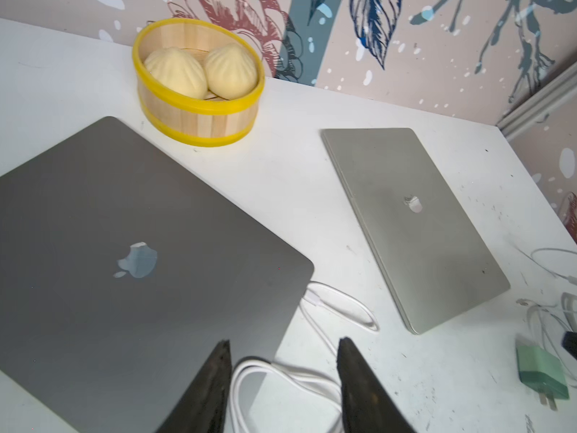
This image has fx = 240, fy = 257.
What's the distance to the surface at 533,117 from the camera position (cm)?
62.9
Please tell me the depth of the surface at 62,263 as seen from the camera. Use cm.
20.8
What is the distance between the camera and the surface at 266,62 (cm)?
45.5
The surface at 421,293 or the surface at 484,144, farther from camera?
surface at 484,144
